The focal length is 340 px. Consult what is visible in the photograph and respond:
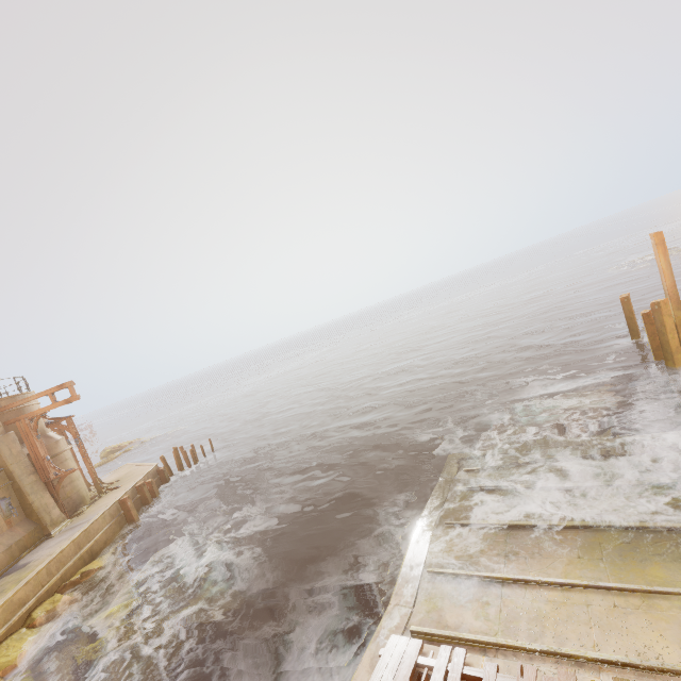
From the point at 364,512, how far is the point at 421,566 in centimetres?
508

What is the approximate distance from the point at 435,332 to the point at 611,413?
3849cm

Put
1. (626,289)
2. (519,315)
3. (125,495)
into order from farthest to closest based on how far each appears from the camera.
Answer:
1. (519,315)
2. (626,289)
3. (125,495)

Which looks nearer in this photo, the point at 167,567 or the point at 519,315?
the point at 167,567

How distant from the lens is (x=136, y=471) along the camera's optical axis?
74.0 ft

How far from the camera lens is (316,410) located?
3120 cm

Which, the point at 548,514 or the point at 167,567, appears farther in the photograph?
the point at 167,567

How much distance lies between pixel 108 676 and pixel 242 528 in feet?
21.2

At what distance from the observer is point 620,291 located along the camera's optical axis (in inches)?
1287

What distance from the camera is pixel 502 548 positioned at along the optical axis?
7930mm

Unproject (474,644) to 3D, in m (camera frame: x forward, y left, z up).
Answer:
(5.97, -2.34, -5.33)

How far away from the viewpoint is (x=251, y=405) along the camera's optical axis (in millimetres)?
46938

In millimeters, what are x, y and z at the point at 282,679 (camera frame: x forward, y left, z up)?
(7559, 1287, -7523)

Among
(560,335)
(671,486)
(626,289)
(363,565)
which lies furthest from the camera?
(626,289)

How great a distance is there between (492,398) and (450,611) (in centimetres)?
1390

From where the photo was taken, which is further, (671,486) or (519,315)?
(519,315)

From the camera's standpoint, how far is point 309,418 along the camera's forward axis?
96.0ft

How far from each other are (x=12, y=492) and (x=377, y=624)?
58.5 ft

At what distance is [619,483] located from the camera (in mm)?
8570

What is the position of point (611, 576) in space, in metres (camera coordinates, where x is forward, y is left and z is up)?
(6.35, -5.05, -4.39)

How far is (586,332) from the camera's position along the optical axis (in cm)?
2423

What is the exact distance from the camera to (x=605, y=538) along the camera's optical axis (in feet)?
23.6

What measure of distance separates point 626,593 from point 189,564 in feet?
46.4
